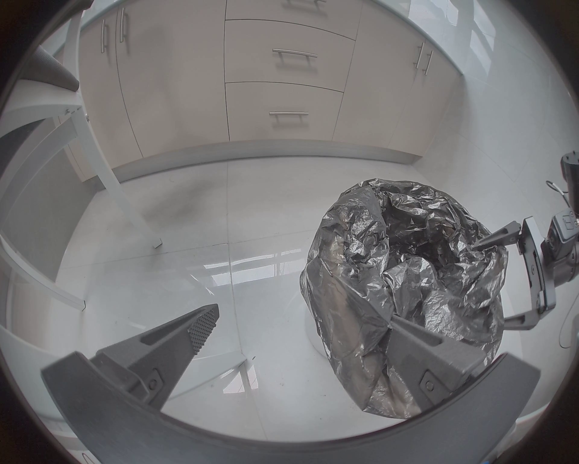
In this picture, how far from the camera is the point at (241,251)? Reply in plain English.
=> The point at (241,251) lies at roughly 39.0 centimetres from the camera.
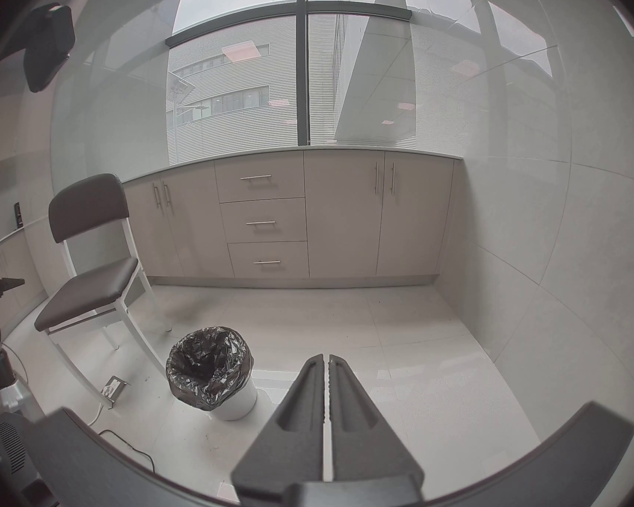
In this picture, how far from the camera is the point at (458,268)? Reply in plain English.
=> The point at (458,268) lies at roughly 86.4 centimetres from the camera.
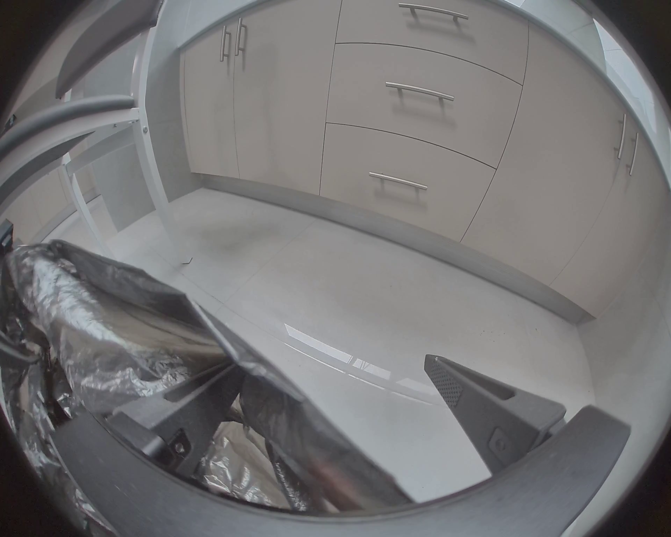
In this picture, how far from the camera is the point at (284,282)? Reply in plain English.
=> The point at (284,282) lies at roughly 42.8 centimetres from the camera.
